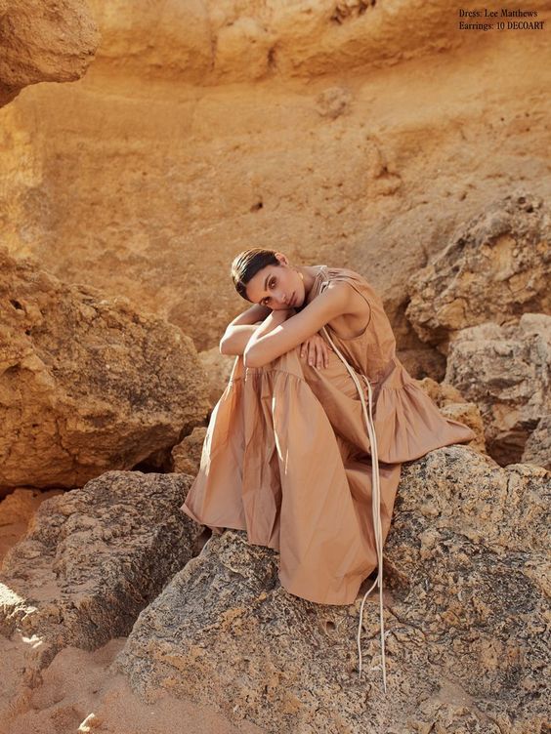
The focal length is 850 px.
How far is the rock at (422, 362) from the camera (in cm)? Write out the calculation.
Endpoints: (399, 359), (446, 365)
Physical size: about 35.9 cm
Size in the image = sqrt((446 - 399)^2 + (365 - 359)^2) = 47 px
Depth = focal length * physical size / size in the image = 850 * 35.9 / 47 = 649.3 cm
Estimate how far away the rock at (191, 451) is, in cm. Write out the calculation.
Endpoints: (195, 427), (186, 474)
Physical size: about 26.5 cm
Size in the image = sqrt((195 - 186)^2 + (474 - 427)^2) = 48 px
Depth = focal length * physical size / size in the image = 850 * 26.5 / 48 = 469.3 cm
